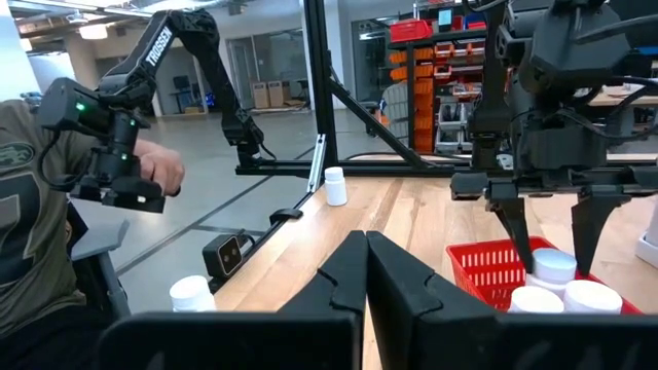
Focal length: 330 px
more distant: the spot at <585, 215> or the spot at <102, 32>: the spot at <102, 32>
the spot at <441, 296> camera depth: 2.5 inches
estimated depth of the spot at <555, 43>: 10.3 inches
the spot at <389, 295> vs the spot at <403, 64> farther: the spot at <403, 64>
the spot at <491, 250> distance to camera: 14.9 inches
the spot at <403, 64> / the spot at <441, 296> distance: 127.5 inches
